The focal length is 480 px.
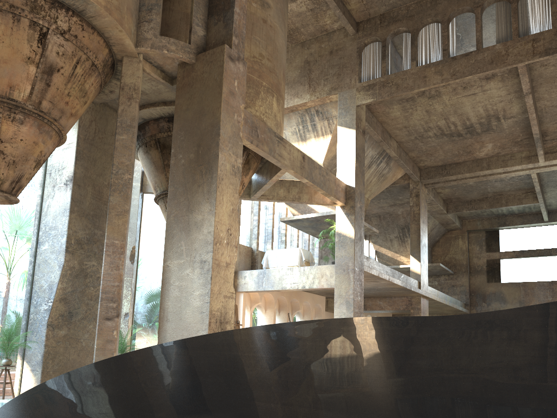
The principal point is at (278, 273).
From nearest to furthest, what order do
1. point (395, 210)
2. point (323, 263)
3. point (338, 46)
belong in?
1. point (338, 46)
2. point (323, 263)
3. point (395, 210)

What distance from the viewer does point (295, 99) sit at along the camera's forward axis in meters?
15.7

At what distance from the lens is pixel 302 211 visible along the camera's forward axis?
17.8m

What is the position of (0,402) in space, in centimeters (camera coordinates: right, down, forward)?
(-395, 183, 680)

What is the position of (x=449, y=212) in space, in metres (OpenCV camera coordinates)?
(8.96, -3.21, 25.12)

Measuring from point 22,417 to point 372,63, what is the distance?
15.8m

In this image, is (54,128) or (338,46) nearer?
(54,128)

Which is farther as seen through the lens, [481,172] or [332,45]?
[481,172]

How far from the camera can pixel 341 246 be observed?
13967 mm

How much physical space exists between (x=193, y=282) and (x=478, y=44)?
10.4 metres

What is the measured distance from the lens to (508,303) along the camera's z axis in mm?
26630

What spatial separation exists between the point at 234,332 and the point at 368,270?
13.6 metres

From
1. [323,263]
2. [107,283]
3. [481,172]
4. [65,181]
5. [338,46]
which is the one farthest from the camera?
[323,263]

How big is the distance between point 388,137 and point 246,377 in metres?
17.8

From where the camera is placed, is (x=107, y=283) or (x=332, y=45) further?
(x=332, y=45)

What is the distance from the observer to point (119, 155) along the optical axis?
799 centimetres

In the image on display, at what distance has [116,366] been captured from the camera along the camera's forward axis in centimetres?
103

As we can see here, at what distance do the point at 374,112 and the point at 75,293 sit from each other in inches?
445

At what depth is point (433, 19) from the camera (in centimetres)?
1361

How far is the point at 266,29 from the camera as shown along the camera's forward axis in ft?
36.2

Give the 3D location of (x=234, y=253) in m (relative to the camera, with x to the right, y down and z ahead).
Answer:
(-0.73, -0.34, 7.95)

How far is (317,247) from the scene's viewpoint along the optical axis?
21647 millimetres

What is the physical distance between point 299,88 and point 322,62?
3.48 ft
